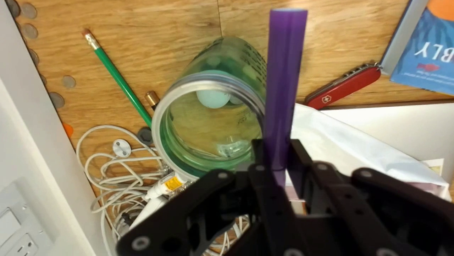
Let's figure out how wide the red pocket knife is. Close to 23 millimetres.
Camera-to-purple marker range? That's 116 millimetres.
So how far away from us is the red pocket knife in this picture? Somewhere near 301 millimetres.
